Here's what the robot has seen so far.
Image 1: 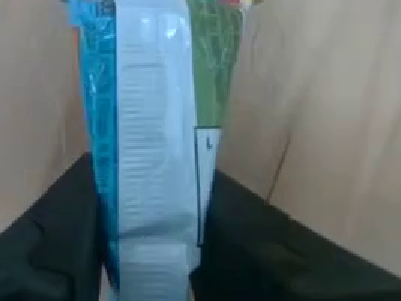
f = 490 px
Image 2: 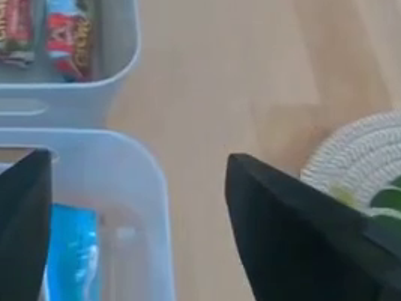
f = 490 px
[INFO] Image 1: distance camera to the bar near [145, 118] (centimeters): 8
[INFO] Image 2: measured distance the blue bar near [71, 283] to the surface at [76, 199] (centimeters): 5
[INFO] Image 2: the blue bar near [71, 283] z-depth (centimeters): 22
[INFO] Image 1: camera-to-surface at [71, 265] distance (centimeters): 6
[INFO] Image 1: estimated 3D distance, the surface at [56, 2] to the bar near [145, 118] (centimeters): 4
